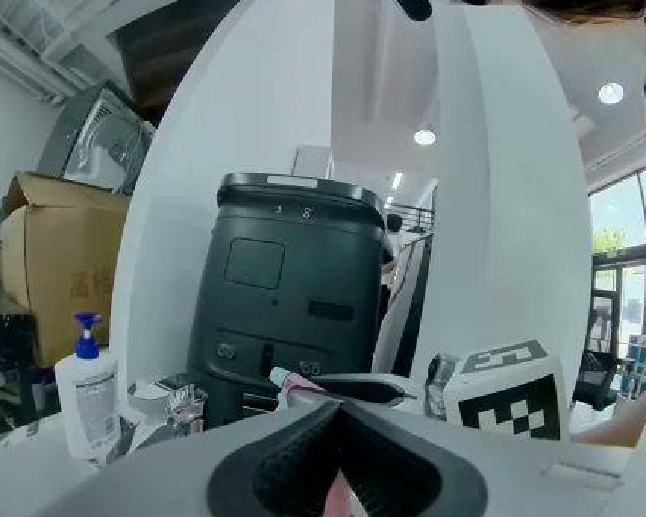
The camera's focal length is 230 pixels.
Input: Which is closest to the camera between pixel (252, 367) and pixel (511, 338)? Answer in JSON.
Output: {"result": "pixel (511, 338)"}
Input: Give the depth of pixel (373, 141) relative to the camera. [cm] Answer in JSON.
Output: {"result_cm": 583.2}
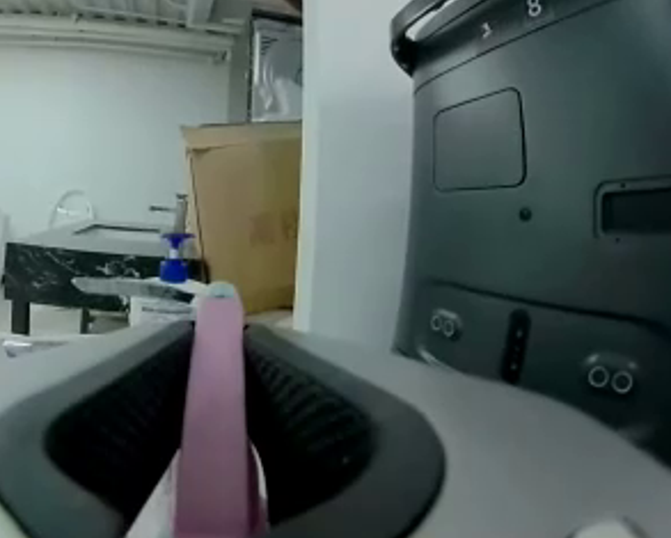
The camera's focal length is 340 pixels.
Input: Which is closest to the camera between pixel (14, 117) and pixel (275, 145)? Answer in JSON.
Output: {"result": "pixel (275, 145)"}
Input: Give the depth of pixel (230, 129) relative to the camera. [cm] Answer in JSON.
Output: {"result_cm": 96.5}
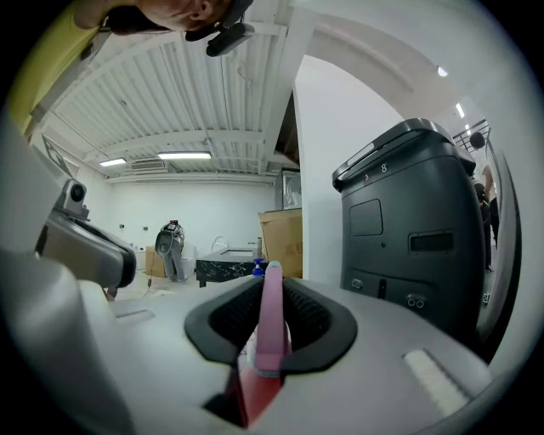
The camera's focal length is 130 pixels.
Input: Which is closest to the camera between pixel (344, 267) and pixel (178, 279)? Answer in JSON.
Output: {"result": "pixel (344, 267)"}
Input: Give the depth of pixel (306, 269) relative to the camera. [cm] Answer in JSON.
Output: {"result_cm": 71.8}
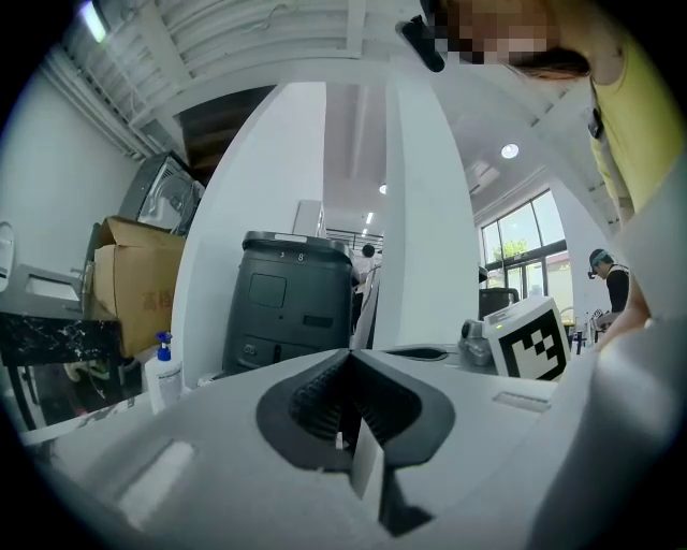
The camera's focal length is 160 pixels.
Input: Which is closest to the camera between pixel (315, 156) and pixel (378, 212)? Answer in JSON.
Output: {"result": "pixel (315, 156)"}
Input: Give the depth of pixel (351, 220) relative to the camera. [cm] Answer in JSON.
Output: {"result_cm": 688.6}
